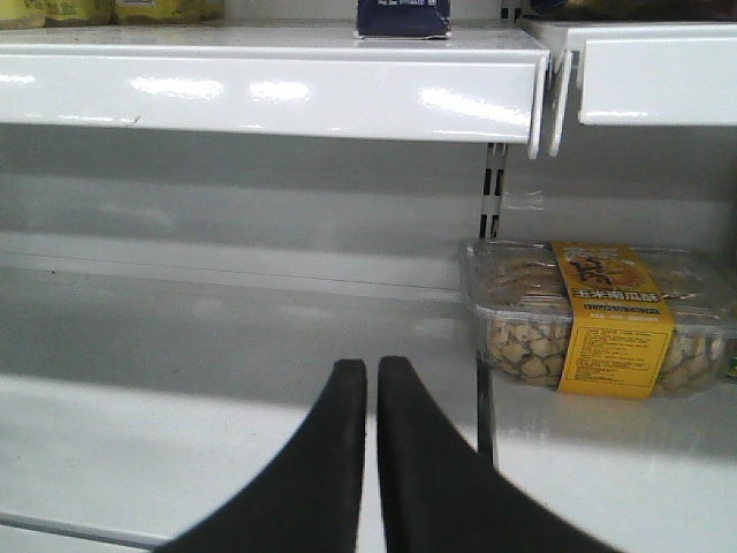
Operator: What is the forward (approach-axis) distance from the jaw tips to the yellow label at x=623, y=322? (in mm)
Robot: About 284mm, forward only.
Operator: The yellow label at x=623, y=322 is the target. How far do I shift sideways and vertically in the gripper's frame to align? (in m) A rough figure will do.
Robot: Move the gripper 0.20m right and 0.13m down.
